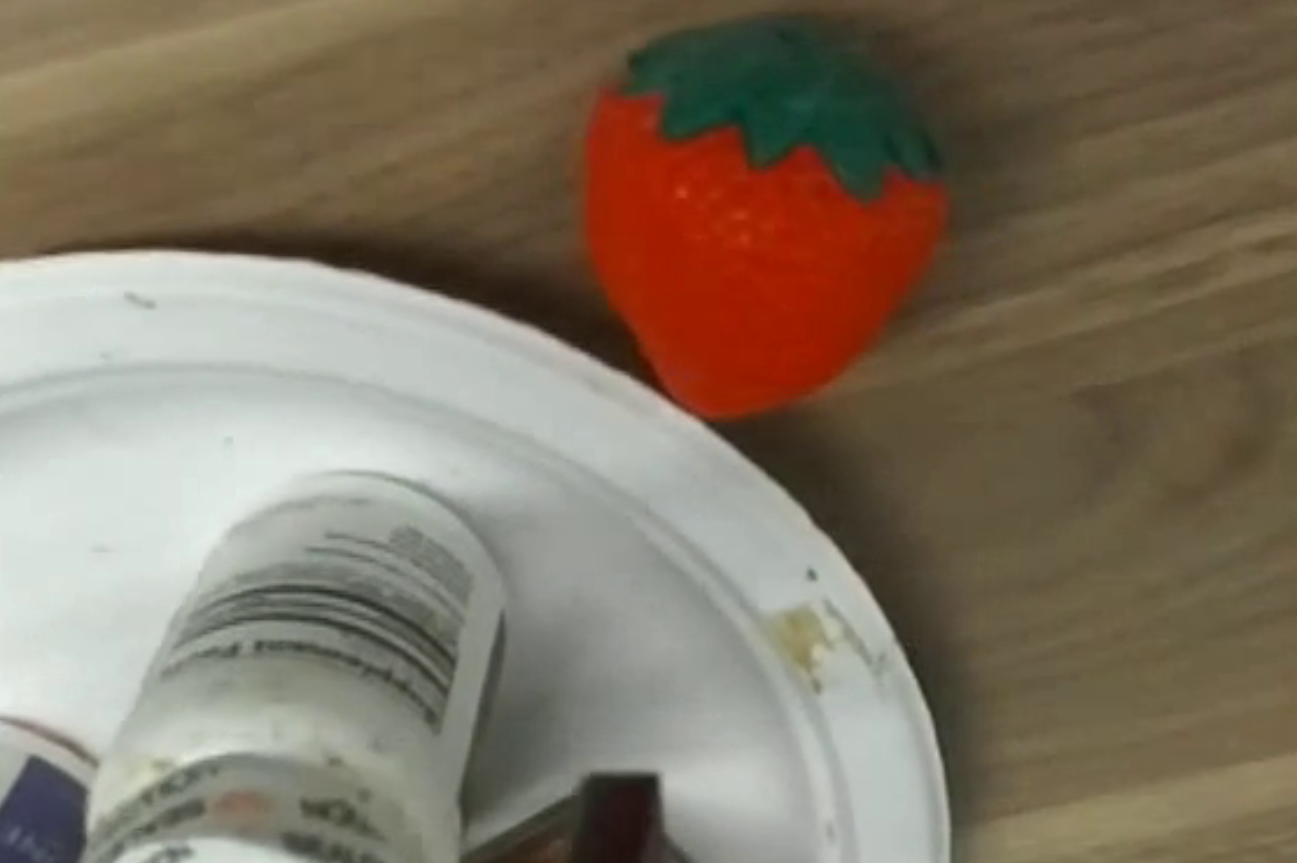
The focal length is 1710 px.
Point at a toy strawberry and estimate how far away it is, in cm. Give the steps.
Location: (759, 229)
Edge pixels: (655, 40), (859, 356)
Apparent span = √((859 − 655)² + (356 − 40)²) = 376 px
Actual span ≈ 4.5 cm
Depth = focal length × actual span ÷ apparent span = 1710 × 4.5 ÷ 376 = 20.5 cm
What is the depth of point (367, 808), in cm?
21.1
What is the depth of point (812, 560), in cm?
24.6
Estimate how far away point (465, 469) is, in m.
0.255
